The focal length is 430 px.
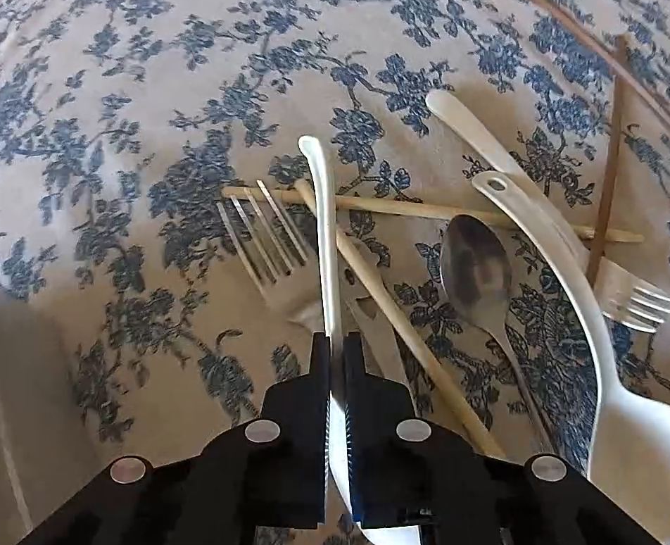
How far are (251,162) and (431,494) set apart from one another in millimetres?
166

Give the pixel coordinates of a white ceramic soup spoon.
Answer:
(324,217)

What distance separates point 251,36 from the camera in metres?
0.226

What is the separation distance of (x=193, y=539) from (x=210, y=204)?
0.155 meters

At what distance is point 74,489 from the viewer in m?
0.125

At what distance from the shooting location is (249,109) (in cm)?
20.6

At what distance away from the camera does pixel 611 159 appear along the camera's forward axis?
0.178 metres

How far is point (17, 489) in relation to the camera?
0.320ft

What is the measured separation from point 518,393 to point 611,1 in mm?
288

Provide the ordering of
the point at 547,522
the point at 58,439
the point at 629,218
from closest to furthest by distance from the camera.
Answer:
the point at 547,522, the point at 58,439, the point at 629,218

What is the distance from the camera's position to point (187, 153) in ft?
0.656

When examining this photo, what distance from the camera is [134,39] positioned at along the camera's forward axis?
24.1cm

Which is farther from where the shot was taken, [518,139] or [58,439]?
[518,139]

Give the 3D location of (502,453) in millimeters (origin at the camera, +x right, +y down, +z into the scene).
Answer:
(61, 67, 140)

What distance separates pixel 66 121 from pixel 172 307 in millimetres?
151

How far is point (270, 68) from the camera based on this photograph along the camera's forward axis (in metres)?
0.216

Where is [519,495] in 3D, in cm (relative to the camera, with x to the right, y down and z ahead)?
(3.3, 4.1, 6.7)

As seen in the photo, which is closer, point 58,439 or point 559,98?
point 58,439
